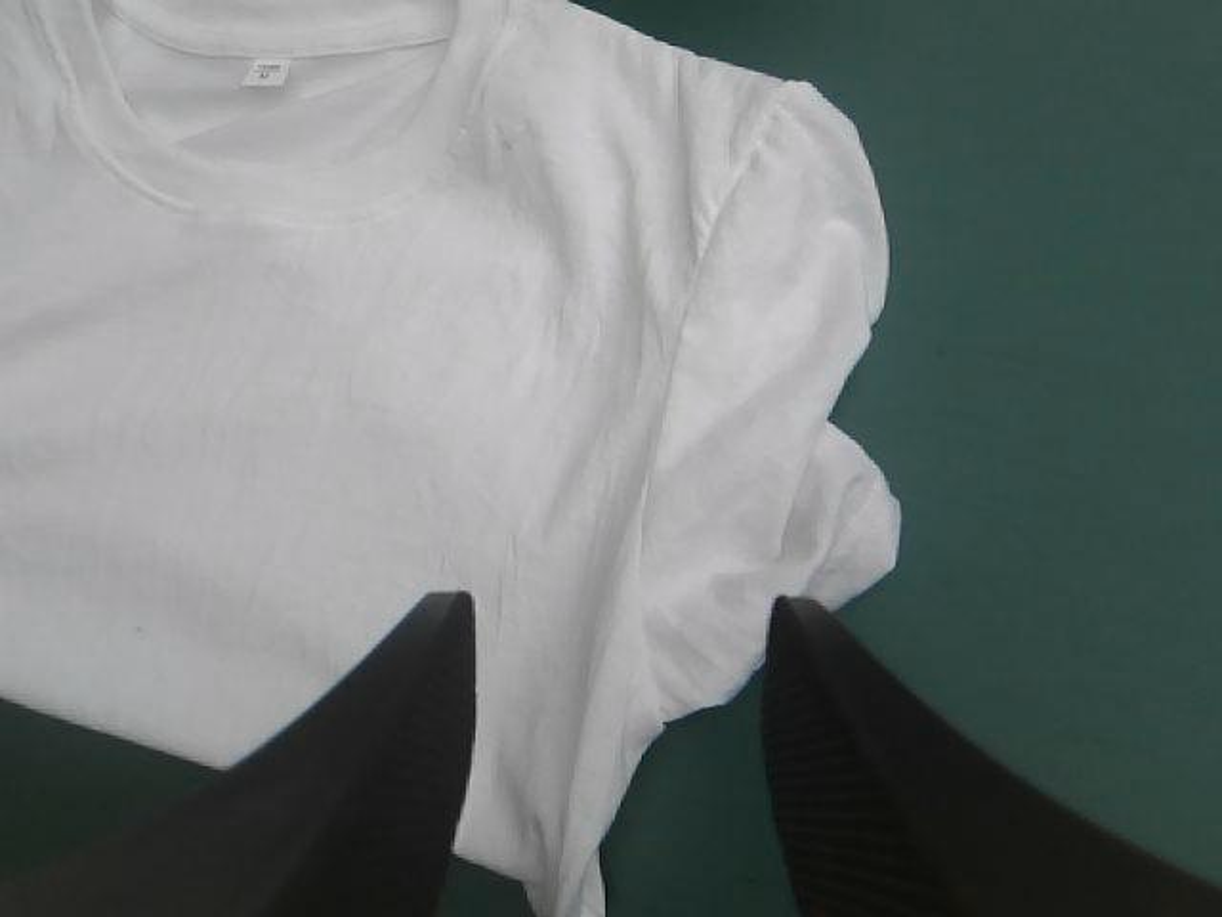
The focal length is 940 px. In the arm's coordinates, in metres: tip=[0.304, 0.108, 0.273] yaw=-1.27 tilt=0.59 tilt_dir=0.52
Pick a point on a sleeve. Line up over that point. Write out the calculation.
Sleeve: at (766, 505)
Where the gripper would land: (691, 639)
Offset right in the image ≈ 0.023 m
Offset up in the image ≈ 0.042 m
Image right, in the arm's axes = (cos(yaw), sin(yaw)) = (cos(-1.27), sin(-1.27)) = (0.296, -0.955)
Image up, in the arm's axes = (-sin(yaw), cos(yaw)) = (0.955, 0.296)
Move = offset right × image right + offset up × image up = 0.023 × (0.296, -0.955) + 0.042 × (0.955, 0.296) = (0.047, -0.010) m
Target = tip + move = (0.304, 0.108) + (0.047, -0.010) = (0.351, 0.098) m
Length of the move = √(0.047² + (-0.010)²) = 0.048 m
Already lined up (within 0.02 m)? 0.048 ≥ 0.02, so no
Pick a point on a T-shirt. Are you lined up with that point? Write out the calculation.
T-shirt: at (401, 300)
Where the gripper would land: (691, 639)
Offset right in the image ≈ -0.105 m
Offset up in the image ≈ 0.116 m
Image right, in the arm's axes = (cos(yaw), sin(yaw)) = (cos(-1.27), sin(-1.27)) = (0.296, -0.955)
Image up, in the arm's axes = (-sin(yaw), cos(yaw)) = (0.955, 0.296)
Move = offset right × image right + offset up × image up = -0.105 × (0.296, -0.955) + 0.116 × (0.955, 0.296) = (0.080, 0.135) m
Target = tip + move = (0.304, 0.108) + (0.080, 0.135) = (0.384, 0.243) m
Length of the move = √(0.080² + 0.135²) = 0.157 m
Lined up (within 0.02 m)? 0.157 ≥ 0.02, so no
